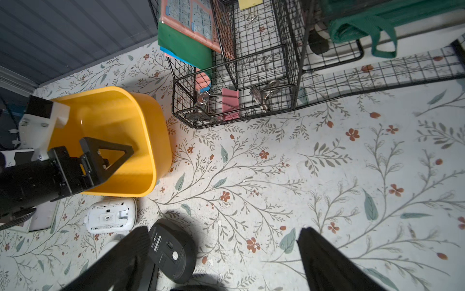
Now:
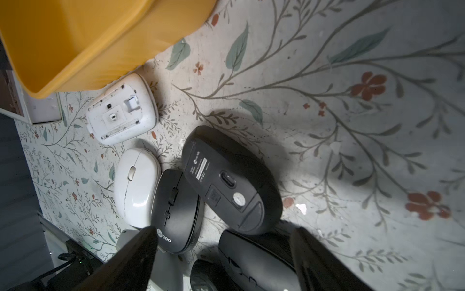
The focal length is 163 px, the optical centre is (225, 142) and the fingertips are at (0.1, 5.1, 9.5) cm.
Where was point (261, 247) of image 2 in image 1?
out of view
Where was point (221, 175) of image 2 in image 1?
[167, 243]
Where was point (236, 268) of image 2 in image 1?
out of view
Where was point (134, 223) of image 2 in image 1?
out of view
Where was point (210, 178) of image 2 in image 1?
[161, 247]
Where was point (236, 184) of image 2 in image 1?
[174, 247]
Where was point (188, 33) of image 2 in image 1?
[159, 175]
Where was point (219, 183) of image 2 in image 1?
[166, 249]
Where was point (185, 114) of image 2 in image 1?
[152, 214]
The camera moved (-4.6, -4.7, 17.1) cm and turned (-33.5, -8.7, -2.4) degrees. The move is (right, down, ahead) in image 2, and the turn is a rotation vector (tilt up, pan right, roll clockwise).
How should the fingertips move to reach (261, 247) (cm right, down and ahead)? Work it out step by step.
In image 1: out of view, so can't triangulate
Estimated depth ≈ 13.7 cm
Right of the camera ≈ 3.1 cm
Down from the camera ≈ 8.3 cm
From the fingertips = (right, down, depth) − fingertips = (3.1, 8.3, 13.7) − (0.1, 5.1, 9.5) = (3.0, 3.2, 4.2) cm
Would the fingertips close on that exact spot? no
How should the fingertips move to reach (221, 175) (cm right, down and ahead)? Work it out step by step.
In image 1: (167, 243)
Lens distortion: small, but non-square pixels can throw off triangulation
Estimated depth ≈ 13.0 cm
Right of the camera ≈ -0.3 cm
Down from the camera ≈ 2.4 cm
From the fingertips = (right, down, depth) − fingertips = (-0.3, 2.4, 13.0) − (0.1, 5.1, 9.5) = (-0.4, -2.7, 3.5) cm
Would the fingertips close on that exact spot? no
